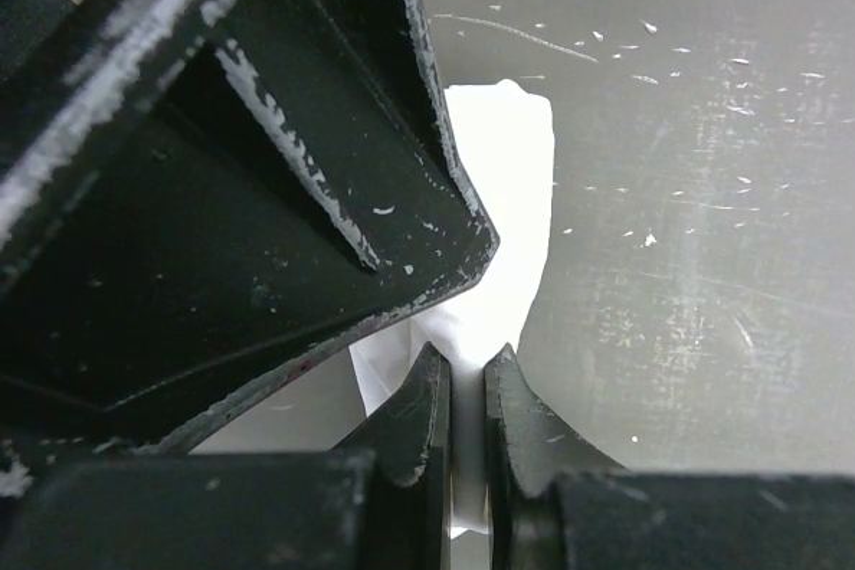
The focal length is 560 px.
Could you tell me how far to the left or right the white cloth at <491, 311> is from the fingers, in m? Tell me briefly.
Approximately 0.005 m to the right.
What's the distance from my viewpoint to the white cloth at <491, 311>, in m? Tell me briefly.
I'd estimate 0.131 m.
